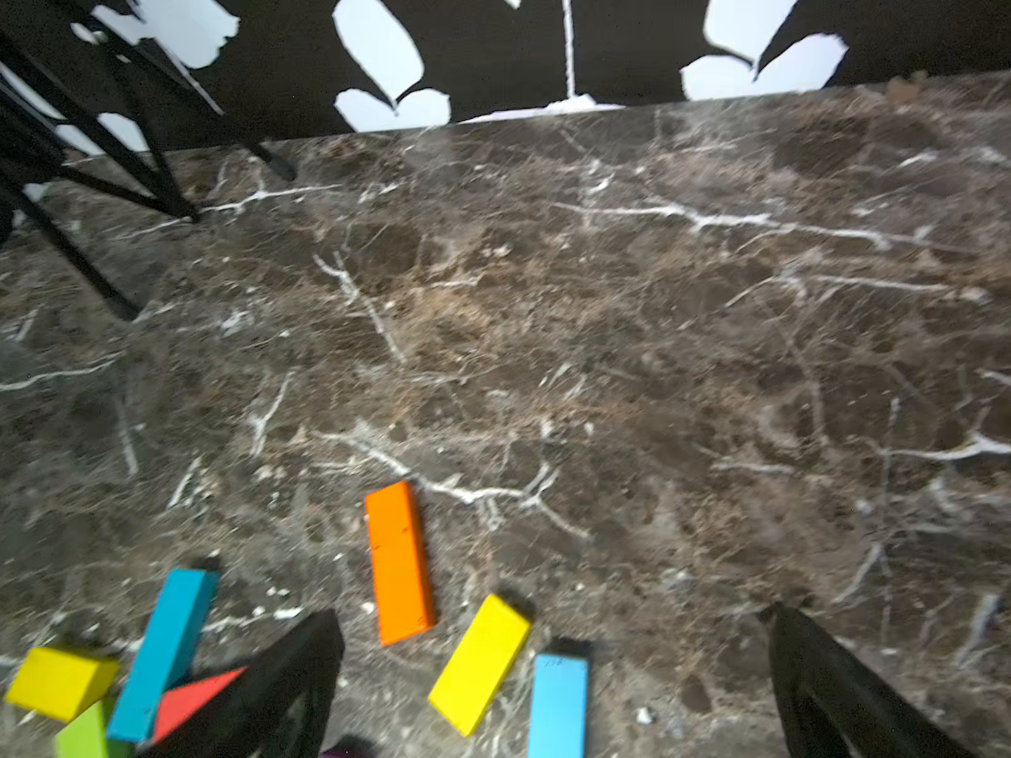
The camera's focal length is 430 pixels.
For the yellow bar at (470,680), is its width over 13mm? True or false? true
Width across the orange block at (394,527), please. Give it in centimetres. 3.4
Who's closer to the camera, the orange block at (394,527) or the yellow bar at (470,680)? yellow bar
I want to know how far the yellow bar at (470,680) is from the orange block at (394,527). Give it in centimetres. 9.8
